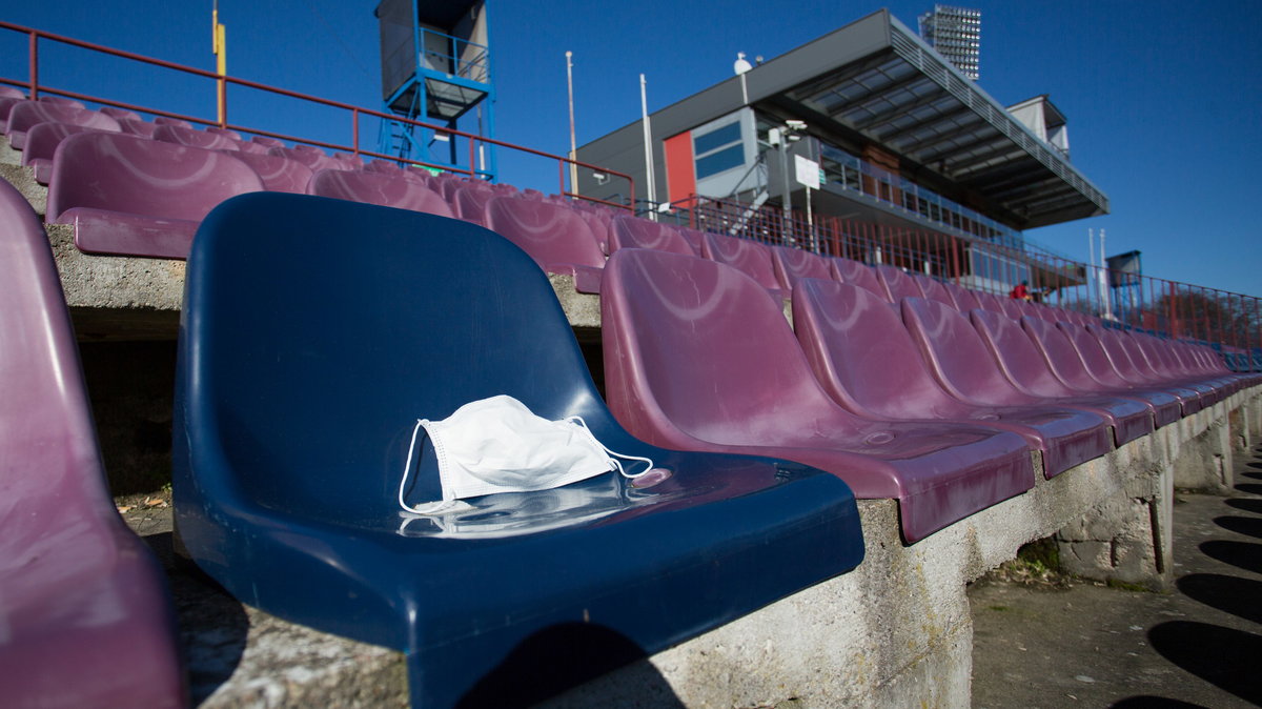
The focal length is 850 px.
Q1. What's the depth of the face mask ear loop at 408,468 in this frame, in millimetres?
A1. 725 millimetres

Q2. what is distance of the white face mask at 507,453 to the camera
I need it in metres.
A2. 0.737 metres

